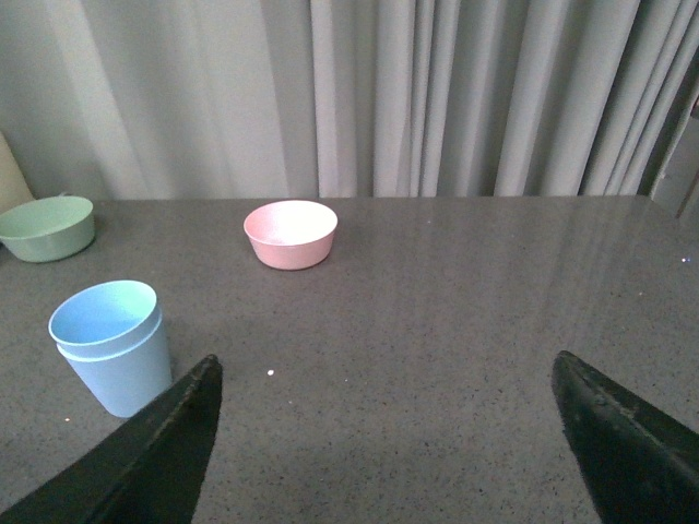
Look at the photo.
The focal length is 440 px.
The spot at (261,143) appears at a camera distance of 684 mm.
Relative to the camera, the spot at (36,61) sits at a depth of 620 mm.
Between the spot at (468,192) and the spot at (180,78), the one more in the foreground is the spot at (180,78).
Looking at the spot at (221,229) and the spot at (277,247), the one further back is the spot at (221,229).
